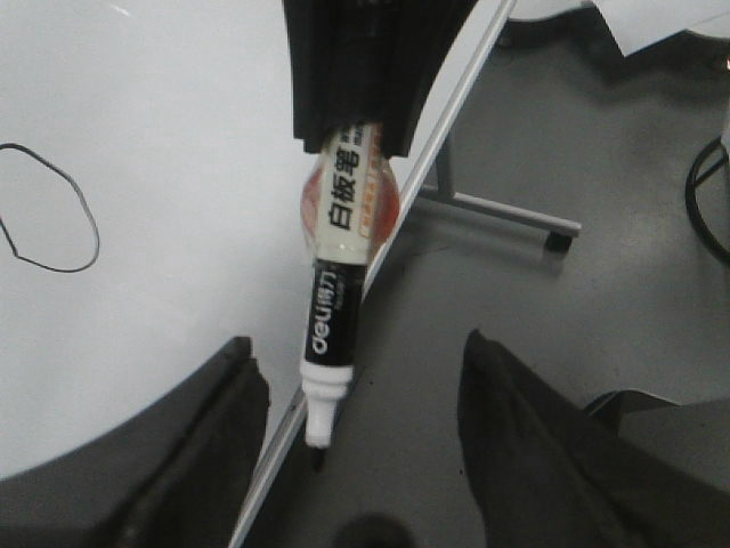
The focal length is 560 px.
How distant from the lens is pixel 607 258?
1331 mm

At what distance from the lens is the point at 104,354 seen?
0.354m

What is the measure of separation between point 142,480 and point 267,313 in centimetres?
34.7

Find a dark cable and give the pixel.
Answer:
(692, 199)

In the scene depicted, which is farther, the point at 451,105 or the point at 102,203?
the point at 451,105

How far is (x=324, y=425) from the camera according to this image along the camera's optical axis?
151 millimetres

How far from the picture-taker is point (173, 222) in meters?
0.380

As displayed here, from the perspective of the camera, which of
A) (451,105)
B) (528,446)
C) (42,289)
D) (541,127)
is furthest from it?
(541,127)

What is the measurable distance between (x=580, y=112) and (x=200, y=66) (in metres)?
1.468

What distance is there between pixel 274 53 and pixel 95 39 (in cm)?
12.4

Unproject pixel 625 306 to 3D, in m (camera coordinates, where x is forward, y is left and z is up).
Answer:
(1.253, -0.578, -0.129)

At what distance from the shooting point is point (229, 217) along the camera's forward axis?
0.403 metres

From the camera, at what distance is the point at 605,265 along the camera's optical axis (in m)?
1.321

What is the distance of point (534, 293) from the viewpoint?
4.199 feet

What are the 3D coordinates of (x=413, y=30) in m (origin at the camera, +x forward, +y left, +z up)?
(0.130, -0.011, 0.051)

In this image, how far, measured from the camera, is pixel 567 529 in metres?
0.072

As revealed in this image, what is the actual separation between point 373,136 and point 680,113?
1730mm

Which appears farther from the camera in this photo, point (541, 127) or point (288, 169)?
point (541, 127)
